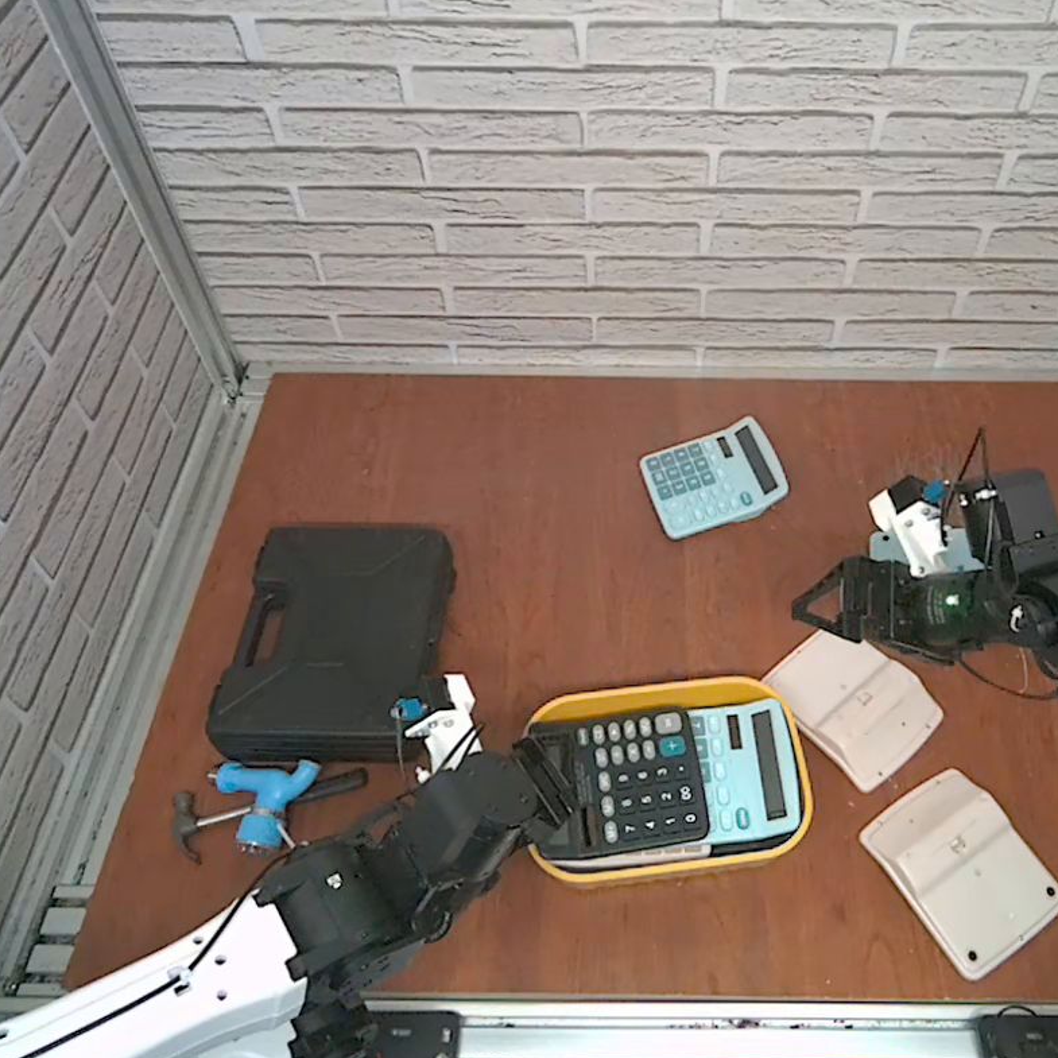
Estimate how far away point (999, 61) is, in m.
0.955
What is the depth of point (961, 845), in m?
0.837
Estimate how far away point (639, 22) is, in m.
0.923
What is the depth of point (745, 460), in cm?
111.2
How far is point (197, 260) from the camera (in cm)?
112.8
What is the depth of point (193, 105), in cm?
99.3
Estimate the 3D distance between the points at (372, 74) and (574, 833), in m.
0.739
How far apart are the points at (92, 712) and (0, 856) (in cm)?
16.5
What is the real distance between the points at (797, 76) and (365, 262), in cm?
53.0
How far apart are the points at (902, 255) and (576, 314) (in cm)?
39.5
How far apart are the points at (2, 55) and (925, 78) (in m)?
0.836
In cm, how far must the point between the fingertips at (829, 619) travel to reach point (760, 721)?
11.1
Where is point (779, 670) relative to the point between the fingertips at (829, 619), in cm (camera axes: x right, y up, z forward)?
-3.0, -6.7, 10.5
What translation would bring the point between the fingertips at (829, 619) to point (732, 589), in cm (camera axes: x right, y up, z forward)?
-7.0, 0.4, 17.7
